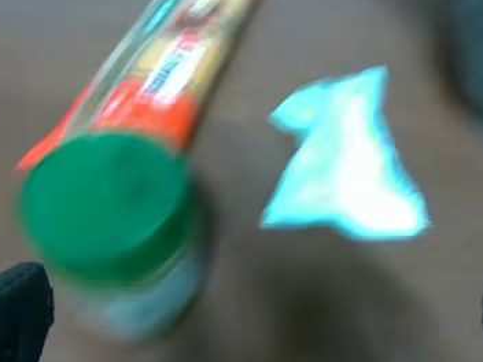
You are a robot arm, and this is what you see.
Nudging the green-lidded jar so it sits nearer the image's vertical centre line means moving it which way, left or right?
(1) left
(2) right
(2) right
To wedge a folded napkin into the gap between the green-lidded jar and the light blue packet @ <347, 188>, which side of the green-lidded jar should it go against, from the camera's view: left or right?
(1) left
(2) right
(2) right
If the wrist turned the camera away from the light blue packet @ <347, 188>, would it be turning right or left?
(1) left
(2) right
(1) left
